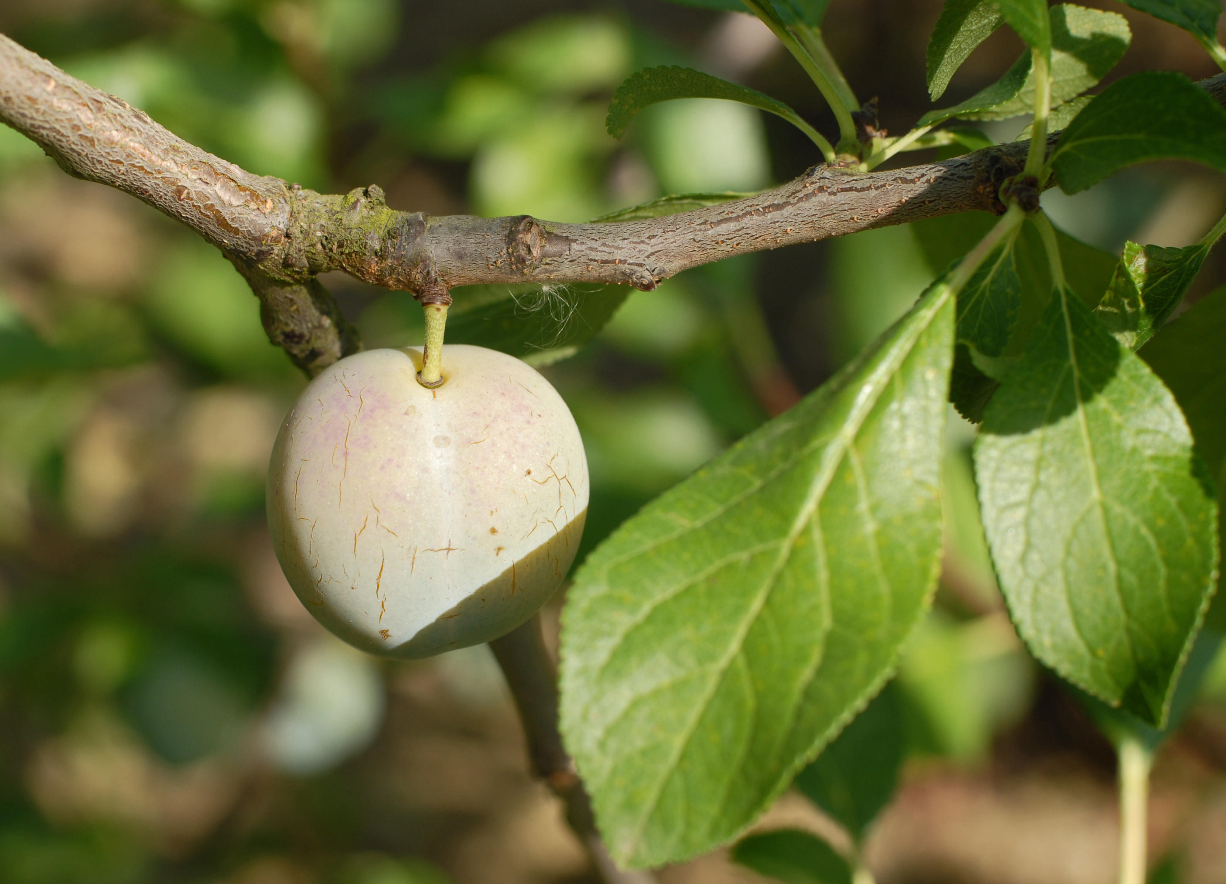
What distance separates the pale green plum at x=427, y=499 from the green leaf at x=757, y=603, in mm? 40 millimeters
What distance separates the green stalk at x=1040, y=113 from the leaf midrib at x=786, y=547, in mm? 56 millimeters
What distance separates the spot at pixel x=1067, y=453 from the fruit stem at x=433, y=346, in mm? 71 millimeters
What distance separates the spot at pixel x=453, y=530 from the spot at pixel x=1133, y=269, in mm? 82 millimeters
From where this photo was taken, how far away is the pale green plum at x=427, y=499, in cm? 13.6 centimeters
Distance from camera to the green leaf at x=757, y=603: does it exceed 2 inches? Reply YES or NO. YES
